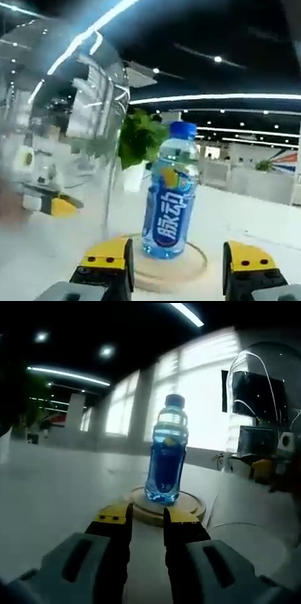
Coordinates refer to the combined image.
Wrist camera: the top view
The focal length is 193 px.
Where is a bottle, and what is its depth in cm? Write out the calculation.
Pixel: (171, 197)
Endpoints: (148, 187), (195, 193)
Span in the image = sqrt((195 - 148)**2 + (193 - 187)**2) = 47 px
Physical span ~ 6.7 cm
Distance = focal length * physical span / span in the image = 193 * 6.7 / 47 = 27.5 cm
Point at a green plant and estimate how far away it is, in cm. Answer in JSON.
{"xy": [143, 135], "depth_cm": 64.4}
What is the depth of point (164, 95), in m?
4.867
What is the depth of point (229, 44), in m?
2.685
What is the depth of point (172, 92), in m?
4.689
